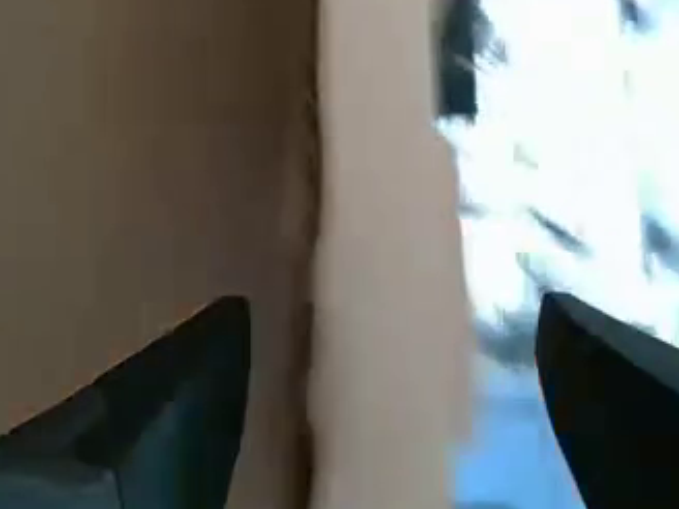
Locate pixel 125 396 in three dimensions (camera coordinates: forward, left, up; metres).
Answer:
(0.069, 0.022, -0.014)

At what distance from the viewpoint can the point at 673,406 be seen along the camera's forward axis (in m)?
0.07

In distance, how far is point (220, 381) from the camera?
8.4cm

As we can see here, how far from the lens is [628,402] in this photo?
0.08m

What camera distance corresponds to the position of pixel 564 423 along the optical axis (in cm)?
9.6

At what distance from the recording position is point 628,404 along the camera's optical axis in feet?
0.26

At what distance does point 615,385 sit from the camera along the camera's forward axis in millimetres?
82

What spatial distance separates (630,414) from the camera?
0.08m

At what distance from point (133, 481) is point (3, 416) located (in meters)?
0.12

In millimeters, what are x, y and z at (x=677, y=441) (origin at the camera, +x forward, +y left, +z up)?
(71, -35, -19)

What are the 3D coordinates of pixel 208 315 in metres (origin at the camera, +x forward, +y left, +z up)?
(0.093, 0.018, -0.008)

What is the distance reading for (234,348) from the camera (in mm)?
90

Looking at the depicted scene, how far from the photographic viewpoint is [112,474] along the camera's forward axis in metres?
0.06

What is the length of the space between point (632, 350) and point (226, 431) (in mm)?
53
